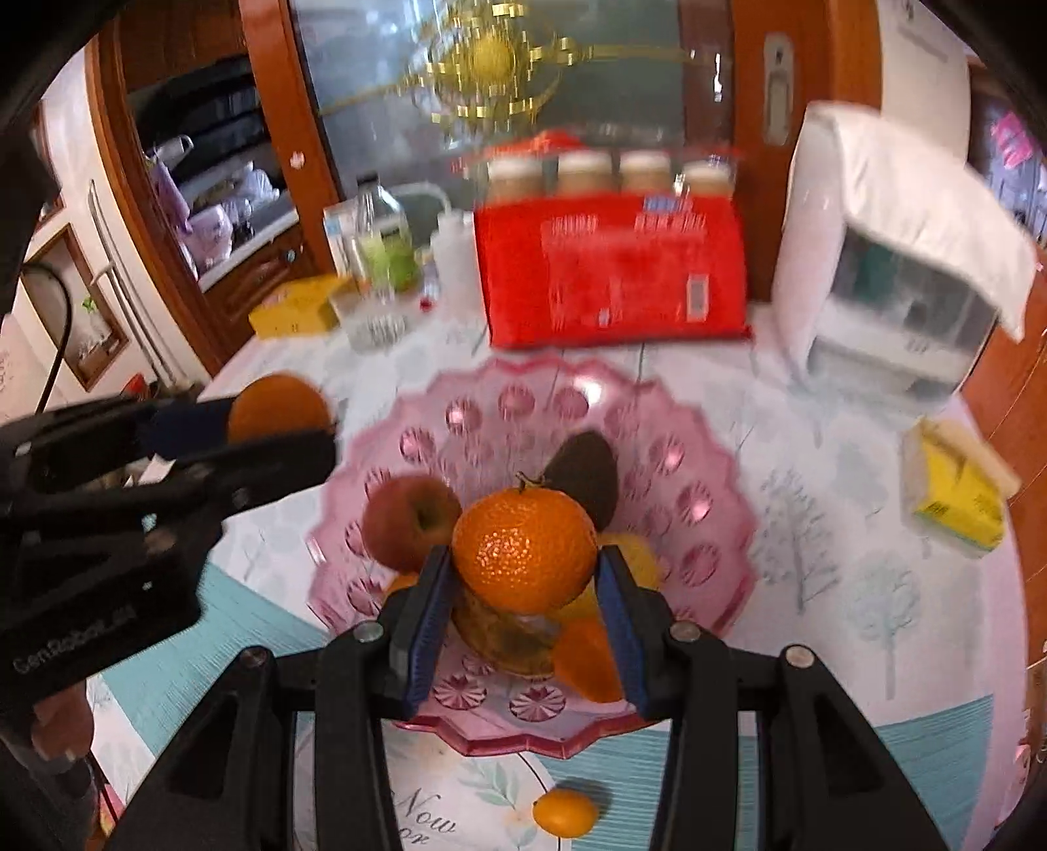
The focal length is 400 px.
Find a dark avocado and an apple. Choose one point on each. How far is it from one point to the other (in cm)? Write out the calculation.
Dark avocado: at (583, 482), depth ≈ 25.3 cm
Apple: at (409, 521), depth ≈ 22.0 cm
Offset across the image ≈ 10.5 cm
Depth offset = 25.3 - 22.0 = 3.3 cm
Straight-line distance = √(offset across the image² + depth offset²) = √(10.5² + 3.3²) = 11.0 cm
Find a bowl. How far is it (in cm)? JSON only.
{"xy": [707, 518], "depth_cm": 22.8}
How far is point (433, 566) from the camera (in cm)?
10.5
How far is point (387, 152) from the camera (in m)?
0.463
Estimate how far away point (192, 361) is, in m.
1.037
